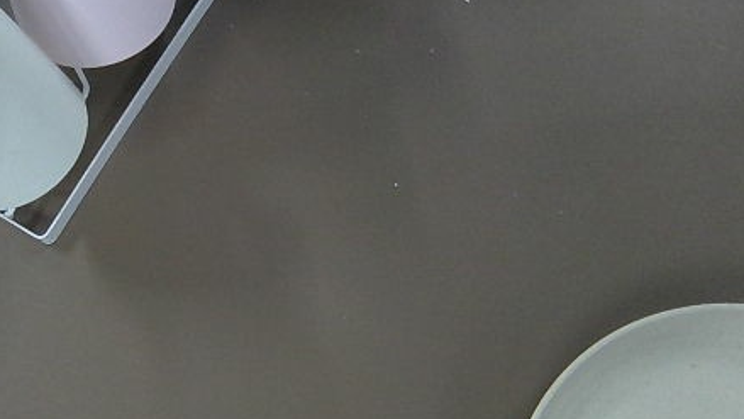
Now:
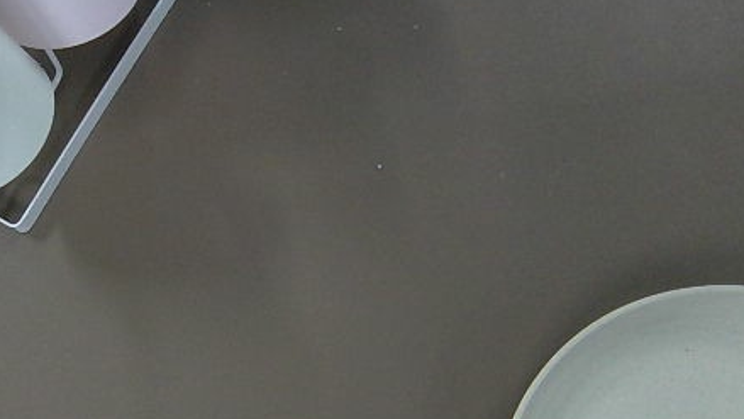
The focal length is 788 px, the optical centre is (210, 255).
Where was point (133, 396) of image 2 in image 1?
[154, 404]
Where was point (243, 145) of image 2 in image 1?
[263, 162]
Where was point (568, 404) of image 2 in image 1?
[578, 417]
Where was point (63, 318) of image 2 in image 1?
[87, 327]
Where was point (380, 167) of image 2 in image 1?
[397, 185]
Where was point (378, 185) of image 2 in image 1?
[395, 203]
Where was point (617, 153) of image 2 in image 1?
[626, 175]
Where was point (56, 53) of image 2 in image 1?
[86, 70]
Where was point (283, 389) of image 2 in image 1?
[302, 399]
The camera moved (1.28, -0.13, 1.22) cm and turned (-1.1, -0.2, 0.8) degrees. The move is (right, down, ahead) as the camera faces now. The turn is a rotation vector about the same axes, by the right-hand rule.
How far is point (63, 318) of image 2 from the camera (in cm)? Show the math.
Same point in image 1: (87, 327)
Lens distortion: small
Without the rotation = (87, 327) rotated by (1.1, 0.2, -0.8) degrees = (91, 313)
Parallax in x = 91 - 63 = 28 px
Pixels from centre = 91 - 210 = -119 px
Depth = (focal length * move right - pixels from centre * move ahead) / parallax = (788 * 1.28 - (-119) * 1.22) / 28 = (1008.64 - (-145.18)) / 28 = 1153.82 / 28 = 41.2 cm
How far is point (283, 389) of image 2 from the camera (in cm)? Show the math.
Same point in image 1: (302, 399)
Lens distortion: small
Without the rotation = (302, 399) rotated by (1.1, 0.2, -0.8) degrees = (306, 382)
Parallax in x = 306 - 283 = 23 px
Pixels from centre = 306 - 210 = 96 px
Depth = (focal length * move right - pixels from centre * move ahead) / parallax = (788 * 1.28 - 96 * 1.22) / 23 = (1008.64 - 117.12) / 23 = 891.52 / 23 = 38.8 cm
